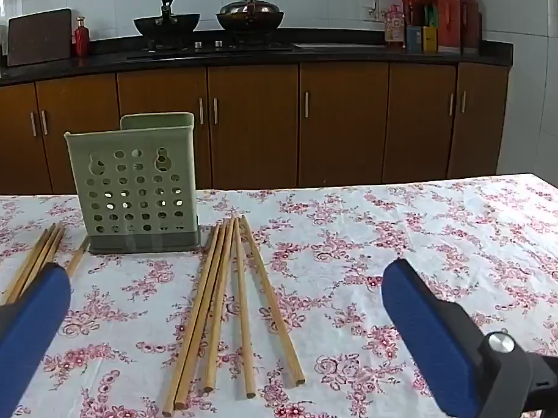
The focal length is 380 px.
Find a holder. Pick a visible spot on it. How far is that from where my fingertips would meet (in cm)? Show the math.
Where the fingertips would meet: pixel (231, 265), depth ≈ 12.9 cm
Holder: pixel (135, 185), depth ≈ 37.5 cm
Forward = object depth − fingertip depth = 37.5 − 12.9 = 24.6 cm
Right of the fingertips ≈ -9.5 cm
Down from the fingertips ≈ -1.2 cm
Total distance = √(forward² + right² + down²) = √(24.6² + (-9.5)² + (-1.2)²) = 26.4 cm
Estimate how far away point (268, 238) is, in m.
0.427
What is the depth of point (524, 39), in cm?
134.4
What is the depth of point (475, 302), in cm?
28.0
